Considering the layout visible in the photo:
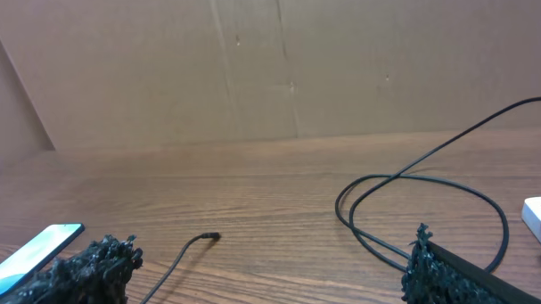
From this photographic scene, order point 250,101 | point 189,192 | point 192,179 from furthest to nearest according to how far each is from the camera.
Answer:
point 250,101
point 192,179
point 189,192

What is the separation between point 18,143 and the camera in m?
0.910

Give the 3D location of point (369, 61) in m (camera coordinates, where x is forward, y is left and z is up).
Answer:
(0.544, -0.188, 0.171)

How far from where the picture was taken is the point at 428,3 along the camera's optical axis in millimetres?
477

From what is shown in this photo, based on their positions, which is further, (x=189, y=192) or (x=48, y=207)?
(x=48, y=207)

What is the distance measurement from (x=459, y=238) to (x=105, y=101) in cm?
84.0

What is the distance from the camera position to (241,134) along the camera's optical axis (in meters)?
0.699

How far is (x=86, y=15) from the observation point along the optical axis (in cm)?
69.1

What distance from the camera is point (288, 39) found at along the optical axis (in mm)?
573

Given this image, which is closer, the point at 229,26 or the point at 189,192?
the point at 189,192

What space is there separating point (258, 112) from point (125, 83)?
0.364 meters

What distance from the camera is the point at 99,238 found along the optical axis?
45.2cm

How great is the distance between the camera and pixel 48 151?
3.136 ft

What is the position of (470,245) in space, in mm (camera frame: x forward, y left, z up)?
(307, -214, -100)

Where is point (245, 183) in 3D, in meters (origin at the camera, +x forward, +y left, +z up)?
(0.518, 0.044, -0.056)

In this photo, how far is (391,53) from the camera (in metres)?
0.527

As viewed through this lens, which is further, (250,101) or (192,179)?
(250,101)

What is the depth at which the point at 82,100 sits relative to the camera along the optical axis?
2.652ft

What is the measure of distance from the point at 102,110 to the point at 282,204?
639 millimetres

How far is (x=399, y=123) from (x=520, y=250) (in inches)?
12.80

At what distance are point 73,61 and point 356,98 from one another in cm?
73.0

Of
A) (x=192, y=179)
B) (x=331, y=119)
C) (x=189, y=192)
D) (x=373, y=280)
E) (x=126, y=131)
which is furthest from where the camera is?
(x=126, y=131)

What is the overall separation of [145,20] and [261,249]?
576mm
